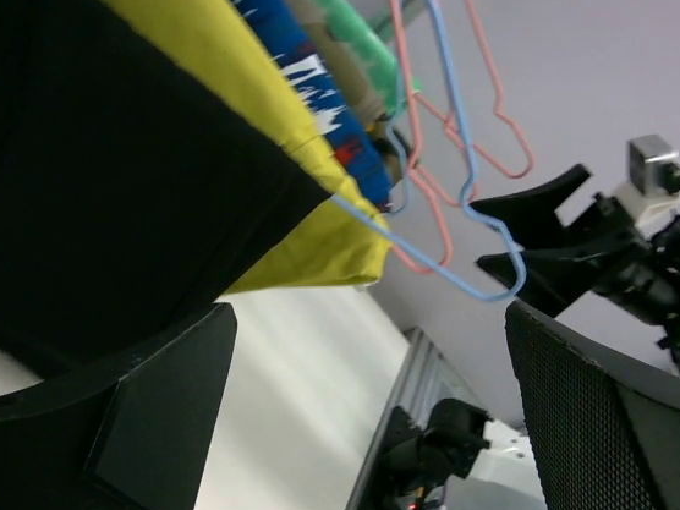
<question>checking depth order, the spot at pixel x=418, y=341 or the spot at pixel x=142, y=246 nearer the camera?</question>
<answer>spot at pixel x=142, y=246</answer>
<question>checking depth order, the spot at pixel x=58, y=277 or the spot at pixel x=328, y=429 nearer the camera?</question>
<answer>spot at pixel x=58, y=277</answer>
<question>checking depth order, the spot at pixel x=630, y=73 or the spot at pixel x=294, y=224 nearer the camera?</question>
<answer>spot at pixel x=294, y=224</answer>
<question>the spot at pixel x=126, y=472 further than 20 cm from cam</question>
<answer>no</answer>
